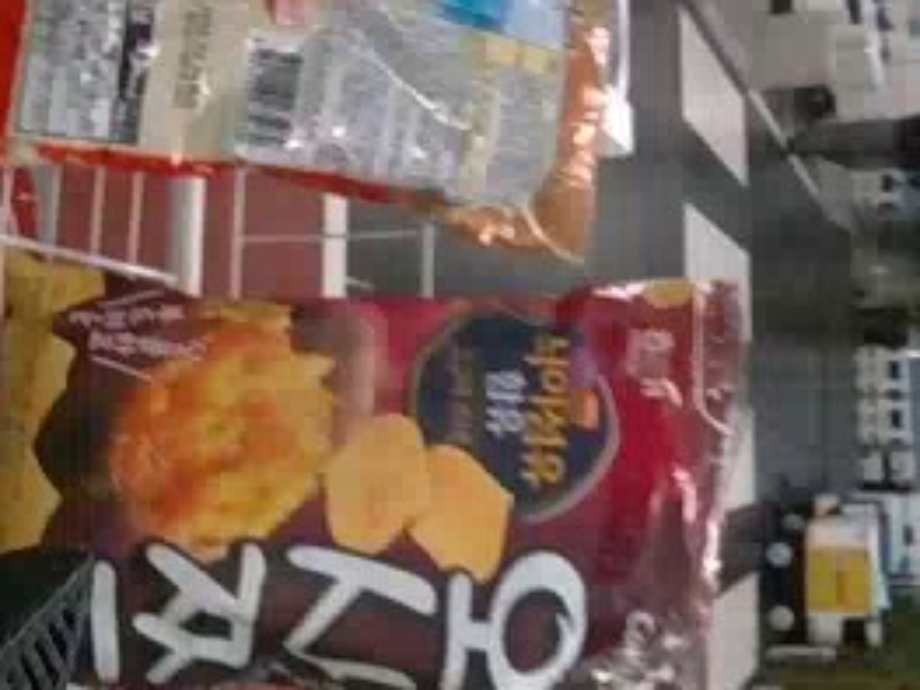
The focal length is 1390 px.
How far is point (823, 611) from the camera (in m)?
6.763
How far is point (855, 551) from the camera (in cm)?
674.2
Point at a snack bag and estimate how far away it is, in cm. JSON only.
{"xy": [428, 499], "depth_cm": 42.0}
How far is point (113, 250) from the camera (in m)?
0.490
